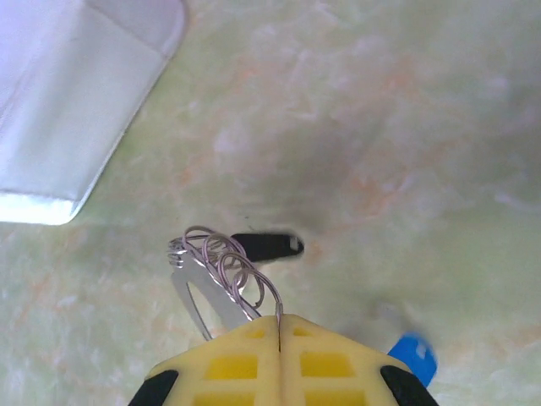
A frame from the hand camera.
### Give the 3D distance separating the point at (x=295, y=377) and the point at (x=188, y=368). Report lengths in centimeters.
around 2.1 cm

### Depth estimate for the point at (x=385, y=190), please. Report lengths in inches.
around 7.8 in

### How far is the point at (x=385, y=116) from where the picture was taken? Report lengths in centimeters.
around 20.2 cm

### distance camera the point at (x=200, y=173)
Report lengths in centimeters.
around 25.8 cm

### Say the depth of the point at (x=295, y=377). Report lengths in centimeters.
around 6.2 cm

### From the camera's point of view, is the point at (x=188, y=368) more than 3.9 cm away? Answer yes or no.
yes

